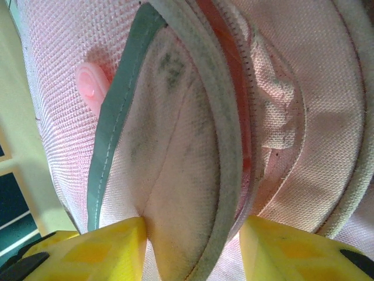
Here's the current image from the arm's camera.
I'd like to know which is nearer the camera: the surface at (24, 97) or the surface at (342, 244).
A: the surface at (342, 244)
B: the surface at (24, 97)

A

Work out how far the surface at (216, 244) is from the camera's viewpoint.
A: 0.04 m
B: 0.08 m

B

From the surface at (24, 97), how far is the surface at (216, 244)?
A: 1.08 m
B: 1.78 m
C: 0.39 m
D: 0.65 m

D

